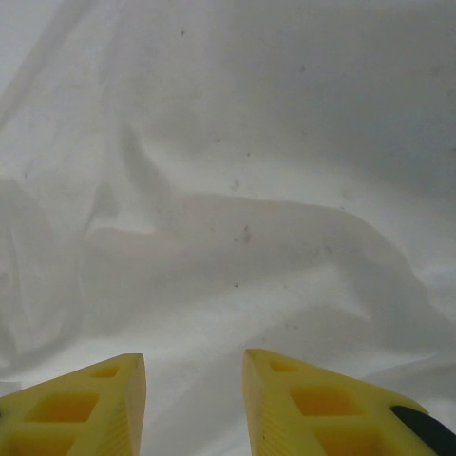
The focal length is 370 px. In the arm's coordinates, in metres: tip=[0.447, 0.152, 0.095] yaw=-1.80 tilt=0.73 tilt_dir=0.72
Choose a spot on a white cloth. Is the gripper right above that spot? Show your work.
White cloth: pixel (187, 184)
Where the gripper would land: (301, 304)
Offset right in the image ~ -0.055 m
Offset up in the image ~ 0.053 m
Image right, in the arm's axes = (cos(yaw), sin(yaw)) = (cos(-1.80), sin(-1.80)) = (-0.227, -0.974)
Image up, in the arm's axes = (-sin(yaw), cos(yaw)) = (0.974, -0.227)
Move = offset right * image right + offset up * image up = -0.055 * (-0.227, -0.974) + 0.053 * (0.974, -0.227) = (0.064, 0.042) m
New position = tip + move = (0.447, 0.152) + (0.064, 0.042) = (0.511, 0.194) m
Distance to move = sqrt(0.064**2 + 0.042**2) = 0.077 m
Lined up (within 0.02 m)? 0.077 >= 0.02, so no
